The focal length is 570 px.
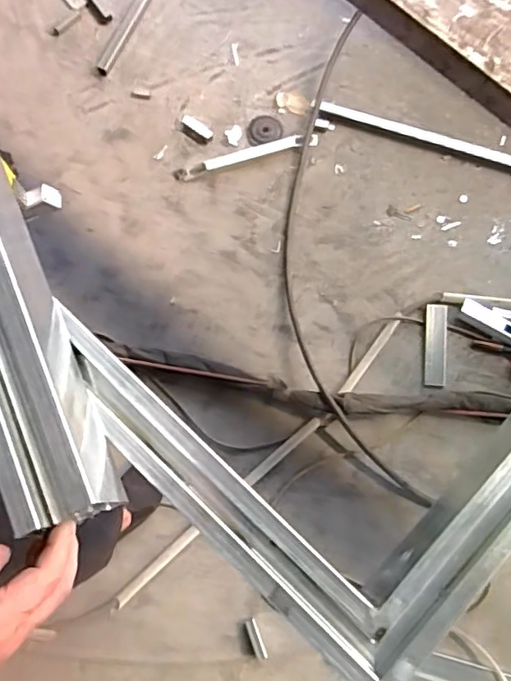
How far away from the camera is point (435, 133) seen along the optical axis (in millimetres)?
1474

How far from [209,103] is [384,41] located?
0.474 m

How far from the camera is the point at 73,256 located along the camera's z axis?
1.413m

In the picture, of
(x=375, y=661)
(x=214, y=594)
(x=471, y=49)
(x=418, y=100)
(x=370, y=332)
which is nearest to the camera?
(x=375, y=661)

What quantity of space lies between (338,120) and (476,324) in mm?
625

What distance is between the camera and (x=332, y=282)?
141.1cm

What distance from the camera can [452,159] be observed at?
146.4cm

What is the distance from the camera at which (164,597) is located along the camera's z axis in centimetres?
122.0

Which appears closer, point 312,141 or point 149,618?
point 149,618

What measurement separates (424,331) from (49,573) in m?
1.127

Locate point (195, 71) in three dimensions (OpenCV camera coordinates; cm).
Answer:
(-15.0, -68.7, 151.8)

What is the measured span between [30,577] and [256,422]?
92.7 centimetres

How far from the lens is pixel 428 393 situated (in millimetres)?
1313

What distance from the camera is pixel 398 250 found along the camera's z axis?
4.675 feet

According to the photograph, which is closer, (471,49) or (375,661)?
(375,661)

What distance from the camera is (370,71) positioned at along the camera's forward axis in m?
1.509

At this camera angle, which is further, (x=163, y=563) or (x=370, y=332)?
(x=370, y=332)

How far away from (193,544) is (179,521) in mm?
59

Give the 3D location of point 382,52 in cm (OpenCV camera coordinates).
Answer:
(32.9, -73.7, 150.0)

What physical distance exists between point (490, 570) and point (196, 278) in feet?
3.410

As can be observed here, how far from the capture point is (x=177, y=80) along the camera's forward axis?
1.512 meters

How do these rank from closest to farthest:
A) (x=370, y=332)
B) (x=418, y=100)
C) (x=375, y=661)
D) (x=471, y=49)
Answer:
1. (x=375, y=661)
2. (x=471, y=49)
3. (x=370, y=332)
4. (x=418, y=100)

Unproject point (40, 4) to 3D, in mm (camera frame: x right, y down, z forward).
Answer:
(-556, -871, 1568)
